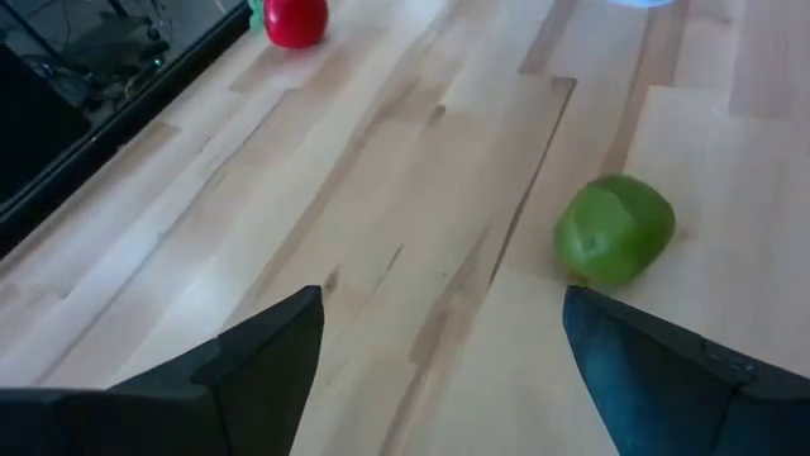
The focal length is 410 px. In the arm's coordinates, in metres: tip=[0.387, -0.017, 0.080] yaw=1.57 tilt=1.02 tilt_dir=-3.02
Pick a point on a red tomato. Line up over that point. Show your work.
Red tomato: pixel (296, 18)
Spot straight below the gripper: (472, 400)
Offset right in the image ≈ -0.121 m
Offset up in the image ≈ 0.318 m
Image right, in the arm's axes = (cos(yaw), sin(yaw)) = (cos(1.57), sin(1.57)) = (0.001, 1.000)
Image up, in the arm's axes = (-sin(yaw), cos(yaw)) = (-1.000, 0.001)
Move = offset right × image right + offset up × image up = -0.121 × (0.001, 1.000) + 0.318 × (-1.000, 0.001) = (-0.318, -0.121) m
Goal = tip + move = (0.387, -0.017) + (-0.318, -0.121) = (0.069, -0.138) m
Distance to move = √((-0.318)² + (-0.121)²) = 0.340 m
Already lined up (within 0.02 m)? 0.340 ≥ 0.02, so no
